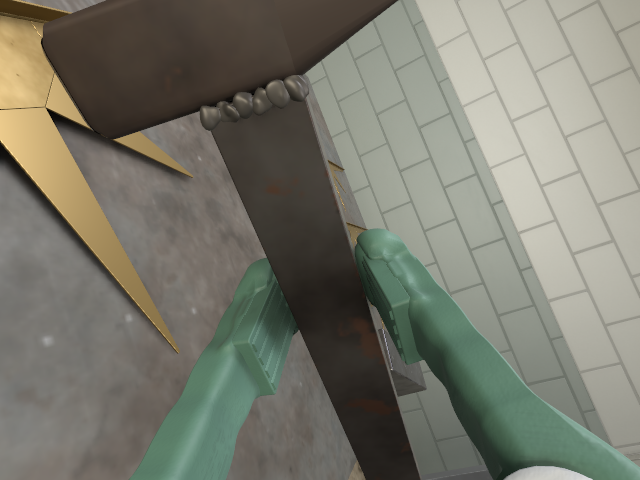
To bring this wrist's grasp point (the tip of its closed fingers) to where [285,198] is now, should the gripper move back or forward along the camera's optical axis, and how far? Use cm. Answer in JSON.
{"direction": "back", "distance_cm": 3.4}

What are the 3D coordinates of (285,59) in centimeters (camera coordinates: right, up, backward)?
(-0.8, 4.1, -8.3)

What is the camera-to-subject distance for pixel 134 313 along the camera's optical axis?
24.7 cm

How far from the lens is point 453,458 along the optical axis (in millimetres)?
2449

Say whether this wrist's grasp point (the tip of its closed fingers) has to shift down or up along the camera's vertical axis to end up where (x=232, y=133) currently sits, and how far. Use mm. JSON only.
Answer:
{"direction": "up", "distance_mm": 41}

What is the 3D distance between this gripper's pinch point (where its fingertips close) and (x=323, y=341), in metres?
0.022

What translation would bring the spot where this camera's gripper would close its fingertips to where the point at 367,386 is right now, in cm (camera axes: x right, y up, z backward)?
(1.6, -4.2, -0.6)

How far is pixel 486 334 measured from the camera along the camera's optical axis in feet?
7.817

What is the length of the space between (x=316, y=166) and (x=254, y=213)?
22mm

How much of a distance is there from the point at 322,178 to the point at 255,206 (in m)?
0.020

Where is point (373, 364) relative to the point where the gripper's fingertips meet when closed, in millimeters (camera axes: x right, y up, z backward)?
(17, -31, 0)

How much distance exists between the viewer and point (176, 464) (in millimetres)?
74

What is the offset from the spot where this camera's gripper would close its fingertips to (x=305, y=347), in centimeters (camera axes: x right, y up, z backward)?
(-2.0, -11.6, -31.1)

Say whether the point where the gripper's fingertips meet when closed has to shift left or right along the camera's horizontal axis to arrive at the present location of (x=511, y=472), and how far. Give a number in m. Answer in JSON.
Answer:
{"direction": "right", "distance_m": 0.027}

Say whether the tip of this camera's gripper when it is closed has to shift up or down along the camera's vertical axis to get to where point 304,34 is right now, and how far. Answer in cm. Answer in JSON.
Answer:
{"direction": "up", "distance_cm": 5.9}

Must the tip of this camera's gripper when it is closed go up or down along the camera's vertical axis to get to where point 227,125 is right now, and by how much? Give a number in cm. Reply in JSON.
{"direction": "up", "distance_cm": 4.3}

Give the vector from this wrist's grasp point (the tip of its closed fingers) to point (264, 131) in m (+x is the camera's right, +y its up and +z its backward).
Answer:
(-0.016, 0.041, 0.044)

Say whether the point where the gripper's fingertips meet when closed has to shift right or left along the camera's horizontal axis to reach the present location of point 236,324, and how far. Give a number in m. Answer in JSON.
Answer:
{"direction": "left", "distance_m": 0.027}

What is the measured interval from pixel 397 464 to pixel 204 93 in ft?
0.566

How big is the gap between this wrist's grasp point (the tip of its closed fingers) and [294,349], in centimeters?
30.8
